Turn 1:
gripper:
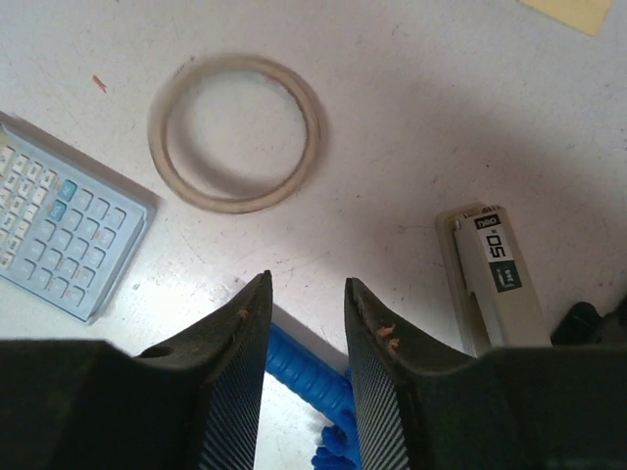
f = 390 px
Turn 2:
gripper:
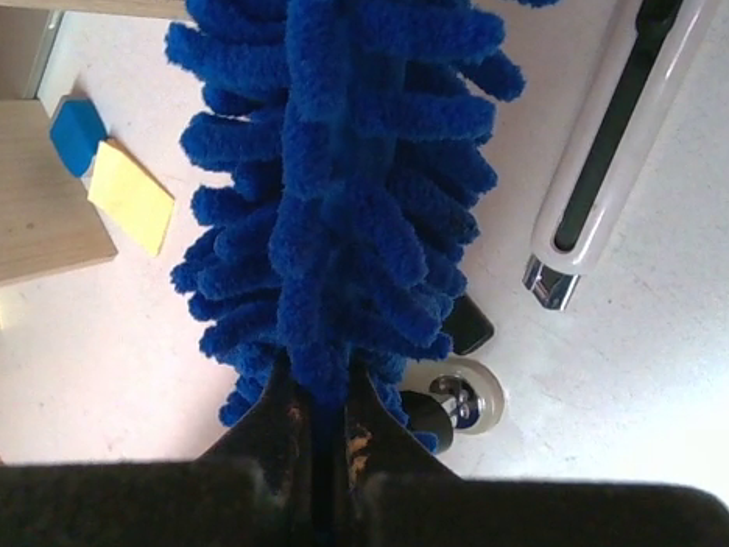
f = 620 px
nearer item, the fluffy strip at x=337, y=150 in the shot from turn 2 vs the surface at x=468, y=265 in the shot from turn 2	The fluffy strip at x=337, y=150 in the shot from turn 2.
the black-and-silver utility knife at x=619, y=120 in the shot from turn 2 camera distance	9 in.
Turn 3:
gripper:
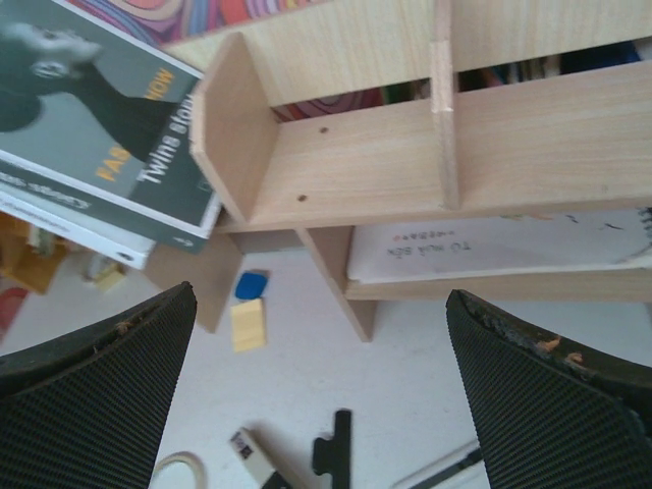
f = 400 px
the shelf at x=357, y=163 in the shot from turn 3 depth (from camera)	15 in.
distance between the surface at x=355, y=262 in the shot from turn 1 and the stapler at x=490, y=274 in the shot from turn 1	3 in.
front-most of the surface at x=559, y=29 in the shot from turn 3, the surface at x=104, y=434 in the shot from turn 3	The surface at x=104, y=434 in the shot from turn 3.
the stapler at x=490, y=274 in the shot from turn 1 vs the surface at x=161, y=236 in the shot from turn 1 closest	The stapler at x=490, y=274 in the shot from turn 1.
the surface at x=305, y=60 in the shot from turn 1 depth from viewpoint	9 in.
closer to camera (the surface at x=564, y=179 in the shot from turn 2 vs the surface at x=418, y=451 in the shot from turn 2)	The surface at x=418, y=451 in the shot from turn 2.
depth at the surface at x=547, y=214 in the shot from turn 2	10 in.
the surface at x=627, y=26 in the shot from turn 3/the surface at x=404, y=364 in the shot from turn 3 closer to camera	The surface at x=627, y=26 in the shot from turn 3.
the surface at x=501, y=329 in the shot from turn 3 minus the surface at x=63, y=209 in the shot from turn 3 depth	-9 in.
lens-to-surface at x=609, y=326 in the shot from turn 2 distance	10 in.
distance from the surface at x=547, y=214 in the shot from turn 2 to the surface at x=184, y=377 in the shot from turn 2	12 in.
